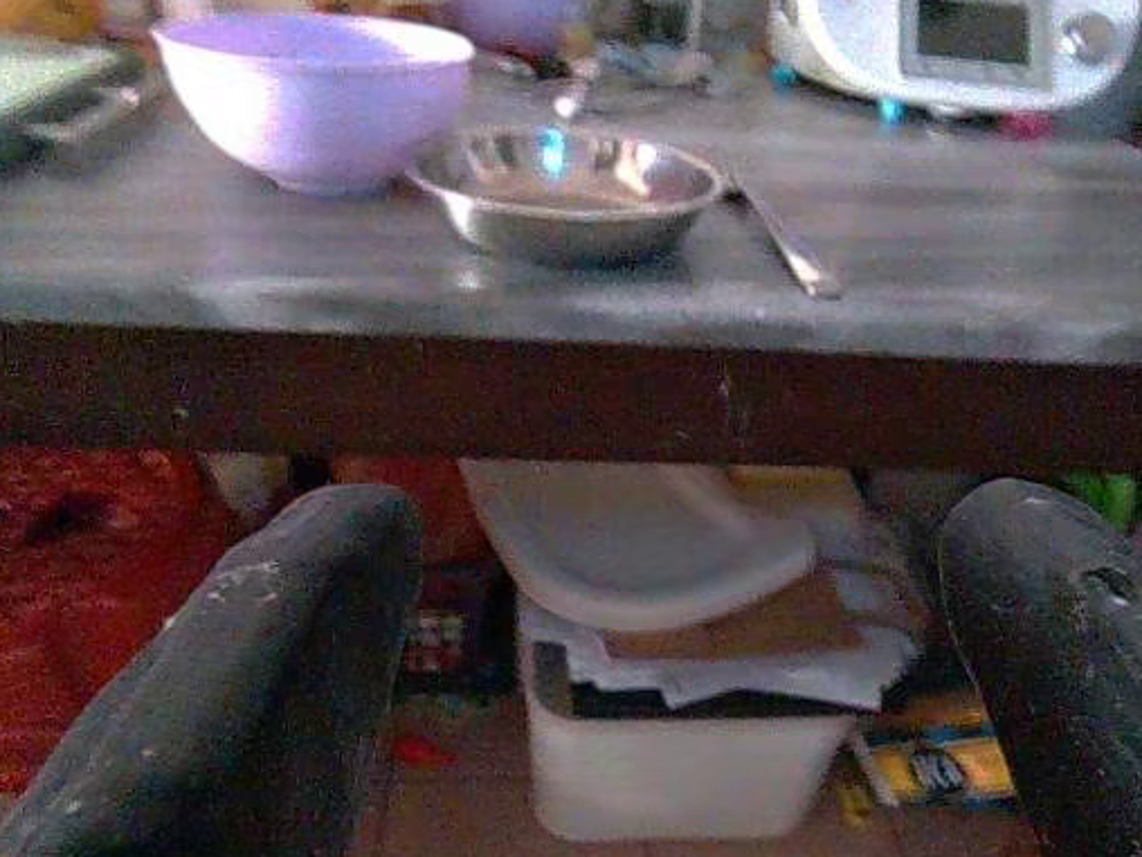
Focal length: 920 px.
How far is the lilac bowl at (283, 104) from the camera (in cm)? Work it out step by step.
Actual size ~ 12.1 cm
Endpoints: (183, 104), (461, 104)
Apparent size = 461 - 183 = 278 px
Depth = focal length * actual size / apparent size = 920 * 12.1 / 278 = 40.0 cm
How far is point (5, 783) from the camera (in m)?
0.535
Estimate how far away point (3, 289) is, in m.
0.321
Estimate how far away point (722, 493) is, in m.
0.971
